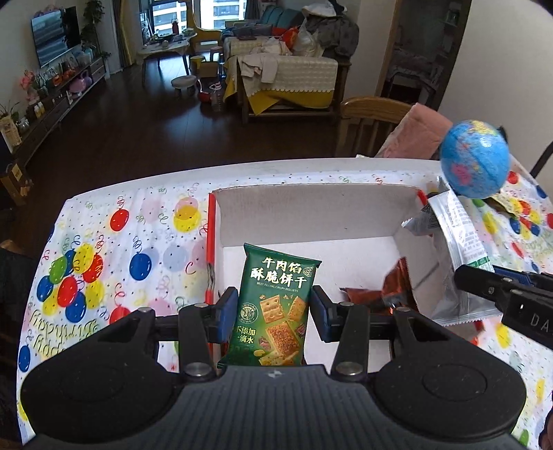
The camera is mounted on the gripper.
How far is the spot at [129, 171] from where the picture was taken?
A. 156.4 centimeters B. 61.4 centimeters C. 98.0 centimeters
A
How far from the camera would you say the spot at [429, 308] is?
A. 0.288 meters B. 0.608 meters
A
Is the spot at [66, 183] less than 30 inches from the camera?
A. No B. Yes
A
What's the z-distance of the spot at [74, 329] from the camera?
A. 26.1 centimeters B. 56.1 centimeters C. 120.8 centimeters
A
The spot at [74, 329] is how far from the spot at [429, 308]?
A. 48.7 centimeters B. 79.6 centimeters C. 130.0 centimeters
A
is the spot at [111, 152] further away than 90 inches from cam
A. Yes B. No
B
